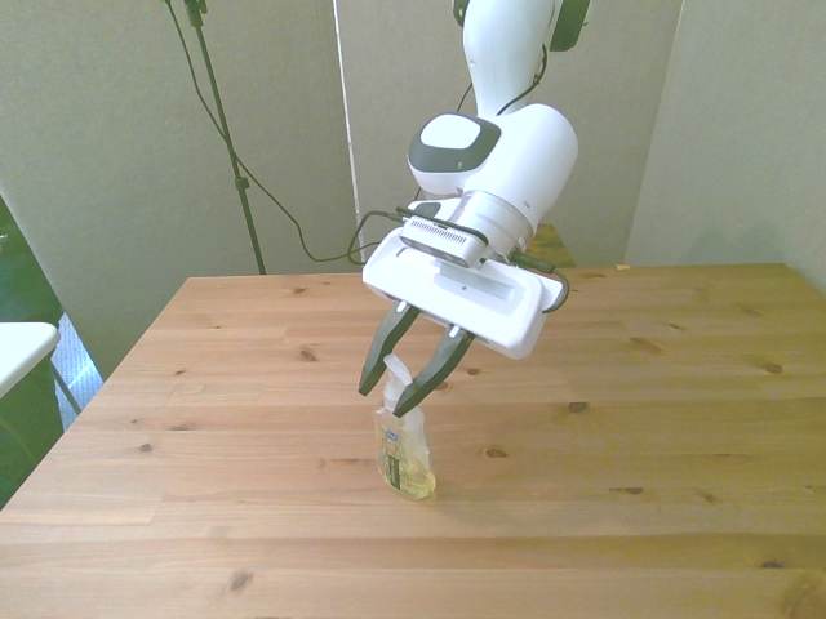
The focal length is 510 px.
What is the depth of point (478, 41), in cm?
63.0
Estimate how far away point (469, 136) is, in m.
0.52
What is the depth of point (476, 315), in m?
0.47
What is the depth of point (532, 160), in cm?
49.7
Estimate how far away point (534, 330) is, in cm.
45.5
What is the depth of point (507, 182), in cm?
49.6
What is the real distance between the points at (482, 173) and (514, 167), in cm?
3.3
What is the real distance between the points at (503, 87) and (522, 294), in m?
0.35
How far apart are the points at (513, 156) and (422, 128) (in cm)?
10.8
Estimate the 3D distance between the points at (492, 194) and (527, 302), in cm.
11.5
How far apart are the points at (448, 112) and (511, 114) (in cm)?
6.7
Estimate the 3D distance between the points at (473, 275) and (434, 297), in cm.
4.3
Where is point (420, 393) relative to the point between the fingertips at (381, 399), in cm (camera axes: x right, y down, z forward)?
3.7, -0.7, -1.1
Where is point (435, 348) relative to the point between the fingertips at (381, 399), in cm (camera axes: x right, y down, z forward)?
5.2, -5.0, -1.2
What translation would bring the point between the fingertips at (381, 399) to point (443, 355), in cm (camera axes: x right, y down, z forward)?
5.9, -4.4, -1.8
